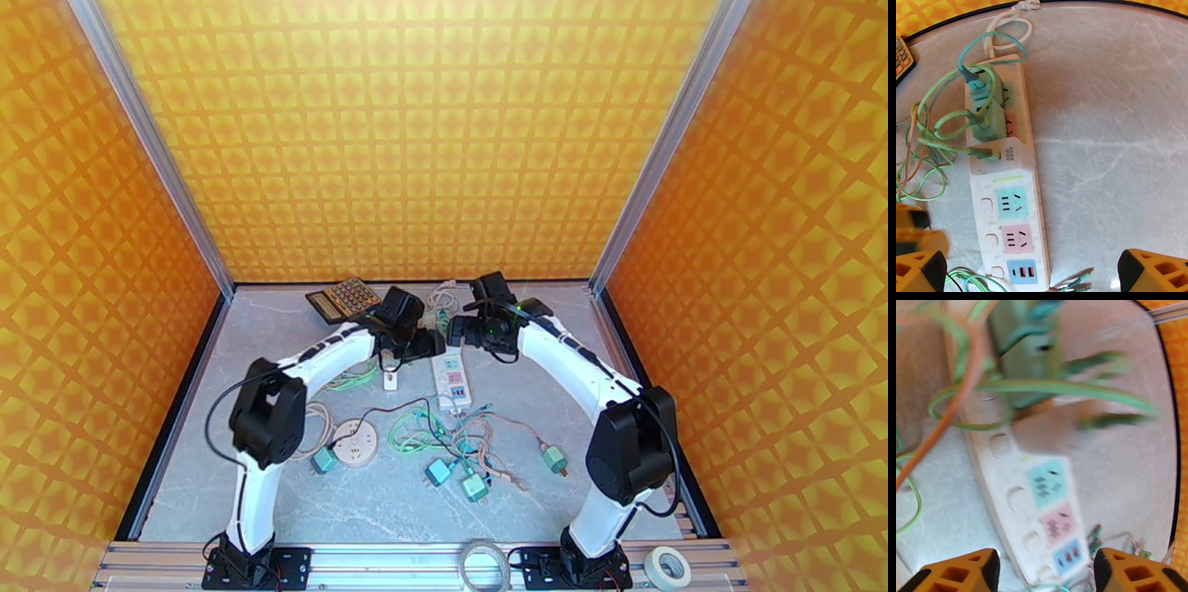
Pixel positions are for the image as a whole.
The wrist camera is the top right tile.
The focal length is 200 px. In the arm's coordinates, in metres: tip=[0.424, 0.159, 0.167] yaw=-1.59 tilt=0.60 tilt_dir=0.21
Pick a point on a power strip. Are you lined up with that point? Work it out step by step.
Power strip: at (1008, 192)
Spot straight below the gripper: (1053, 209)
Gap right in the picture ≈ -0.048 m
Gap up in the picture ≈ 0.024 m
Picture right, in the arm's axes = (cos(yaw), sin(yaw)) = (cos(-1.59), sin(-1.59)) = (-0.019, -1.000)
Picture up, in the arm's axes = (-sin(yaw), cos(yaw)) = (1.000, -0.019)
Move = gap right × picture right + gap up × picture up = -0.048 × (-0.019, -1.000) + 0.024 × (1.000, -0.019) = (0.025, 0.048) m
Target = tip + move = (0.424, 0.159) + (0.025, 0.048) = (0.449, 0.207) m
Length of the move = √(0.025² + 0.048²) = 0.054 m
Lined up (within 0.02 m)? 0.054 ≥ 0.02, so no
